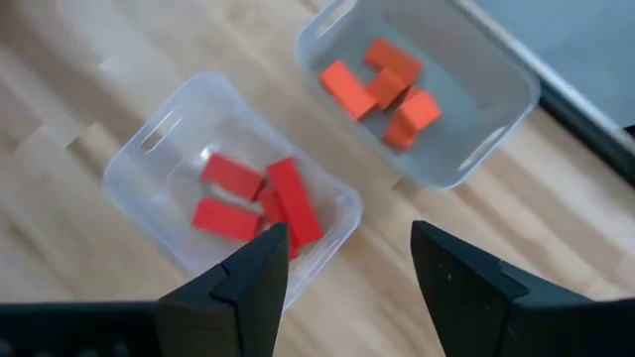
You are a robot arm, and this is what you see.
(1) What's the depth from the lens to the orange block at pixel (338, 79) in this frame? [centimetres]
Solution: 33.4 centimetres.
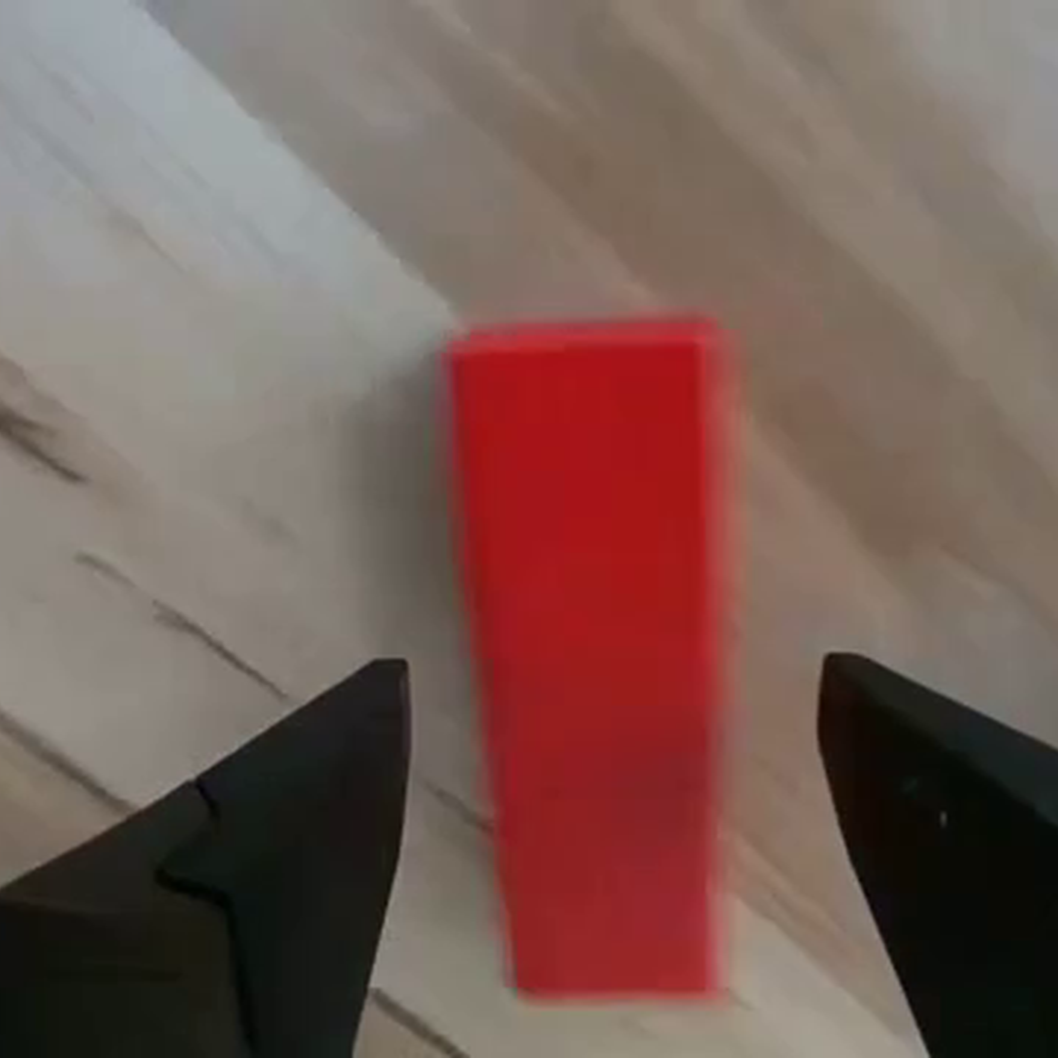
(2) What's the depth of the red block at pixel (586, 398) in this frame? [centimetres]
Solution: 10.1 centimetres.
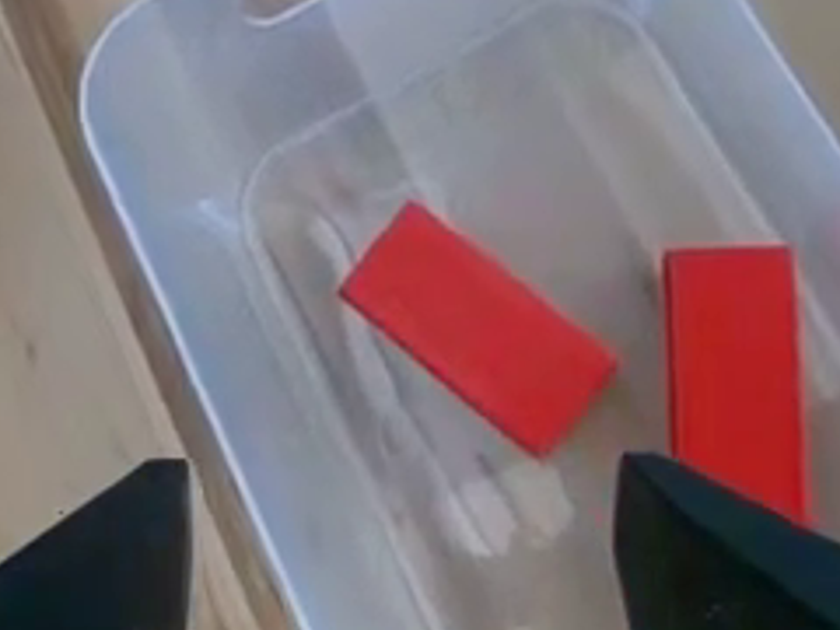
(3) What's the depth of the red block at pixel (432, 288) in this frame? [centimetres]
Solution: 26.5 centimetres.
